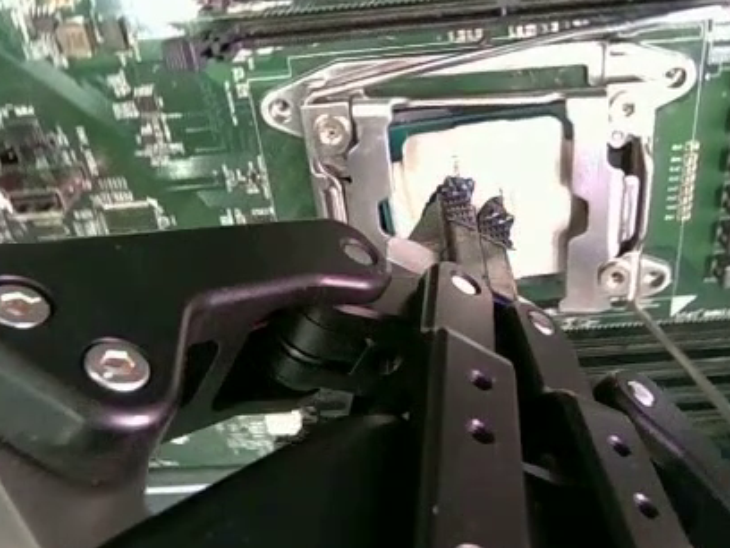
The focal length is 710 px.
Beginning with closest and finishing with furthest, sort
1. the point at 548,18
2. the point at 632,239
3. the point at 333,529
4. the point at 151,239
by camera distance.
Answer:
the point at 333,529 → the point at 151,239 → the point at 548,18 → the point at 632,239

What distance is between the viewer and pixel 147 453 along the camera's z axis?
0.074 meters

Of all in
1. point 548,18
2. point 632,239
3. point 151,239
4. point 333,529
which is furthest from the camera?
point 632,239

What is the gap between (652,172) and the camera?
168mm

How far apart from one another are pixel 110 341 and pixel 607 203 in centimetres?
12.8

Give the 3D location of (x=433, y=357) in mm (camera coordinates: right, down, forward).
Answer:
(9, 11, 93)

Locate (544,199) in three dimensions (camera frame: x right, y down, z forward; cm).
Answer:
(4.4, -1.8, 17.3)

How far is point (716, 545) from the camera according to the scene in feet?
0.318

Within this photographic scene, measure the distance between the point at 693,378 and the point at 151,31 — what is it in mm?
173

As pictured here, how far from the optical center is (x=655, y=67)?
0.161m

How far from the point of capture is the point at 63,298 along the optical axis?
77 mm

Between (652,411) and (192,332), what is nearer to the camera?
(192,332)

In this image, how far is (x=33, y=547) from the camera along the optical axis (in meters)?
0.065

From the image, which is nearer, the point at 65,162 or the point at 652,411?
the point at 652,411

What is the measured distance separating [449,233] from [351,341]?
0.041 metres

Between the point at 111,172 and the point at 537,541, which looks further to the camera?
the point at 111,172

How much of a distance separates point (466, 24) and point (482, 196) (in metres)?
0.040

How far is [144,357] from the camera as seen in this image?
0.075 m

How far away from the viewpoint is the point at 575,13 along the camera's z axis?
15.6cm

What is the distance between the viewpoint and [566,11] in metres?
0.156

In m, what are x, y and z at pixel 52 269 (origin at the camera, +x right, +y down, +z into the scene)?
(-0.034, 0.000, 0.080)

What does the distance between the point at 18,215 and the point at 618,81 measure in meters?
0.157

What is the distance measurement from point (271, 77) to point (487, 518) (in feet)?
0.419
